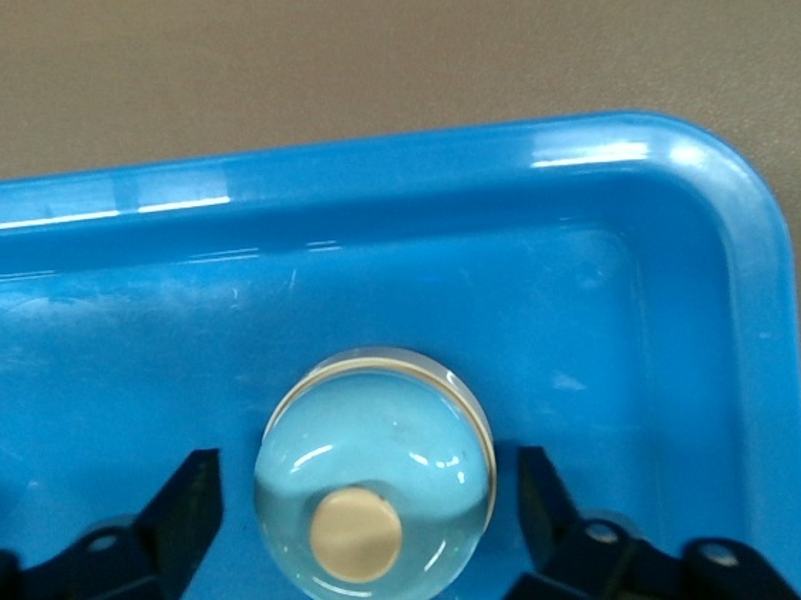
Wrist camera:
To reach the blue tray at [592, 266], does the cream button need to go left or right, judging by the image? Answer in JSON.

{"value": "right"}

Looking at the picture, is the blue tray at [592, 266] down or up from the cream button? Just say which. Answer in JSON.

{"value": "up"}

